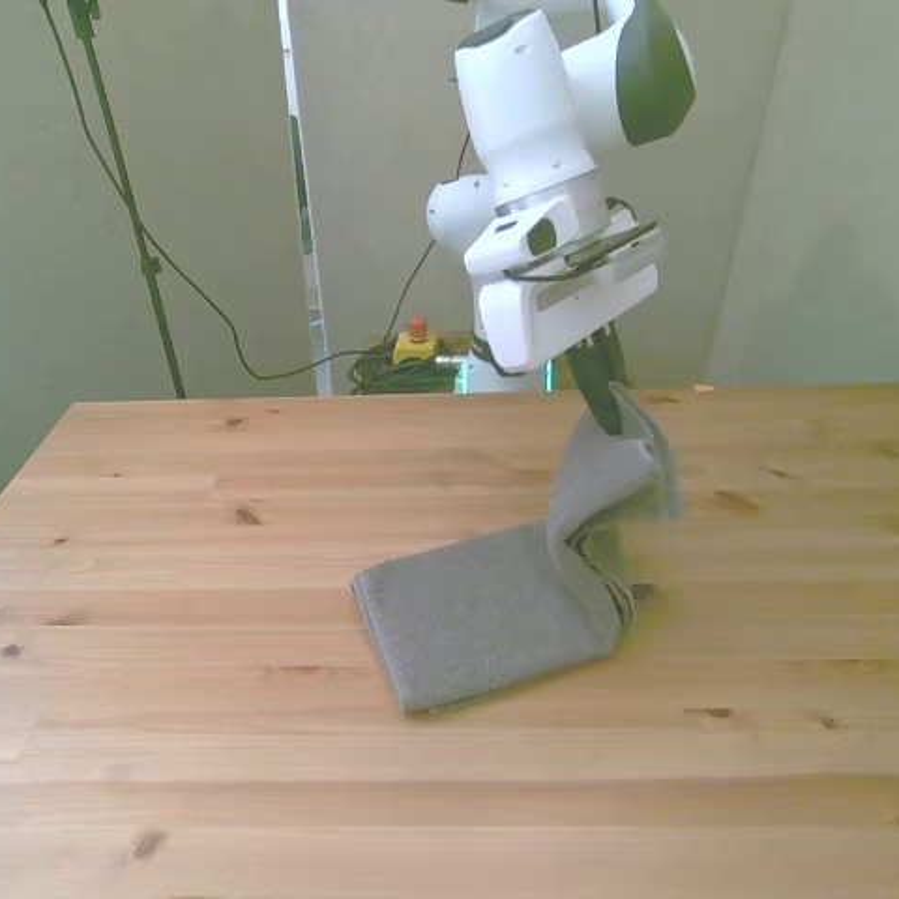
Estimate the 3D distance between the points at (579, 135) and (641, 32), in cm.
10.0
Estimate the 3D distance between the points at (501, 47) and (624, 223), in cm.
18.7
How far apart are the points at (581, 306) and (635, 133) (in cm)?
15.3
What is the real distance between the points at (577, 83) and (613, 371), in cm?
23.9
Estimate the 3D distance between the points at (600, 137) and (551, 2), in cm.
21.4
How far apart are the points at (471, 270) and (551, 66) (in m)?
0.16
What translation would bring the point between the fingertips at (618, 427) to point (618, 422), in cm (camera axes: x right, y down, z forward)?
-0.5, -0.4, -1.7
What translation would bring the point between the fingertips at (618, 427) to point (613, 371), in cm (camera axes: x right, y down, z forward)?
-1.2, -4.9, -2.3
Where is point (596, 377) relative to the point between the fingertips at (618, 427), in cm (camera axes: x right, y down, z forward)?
-3.0, -4.3, -3.4
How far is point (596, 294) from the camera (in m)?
0.62
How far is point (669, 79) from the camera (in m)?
0.58
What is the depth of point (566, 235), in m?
0.57
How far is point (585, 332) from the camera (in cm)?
61.3
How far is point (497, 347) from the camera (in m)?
0.59
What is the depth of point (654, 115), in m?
0.60
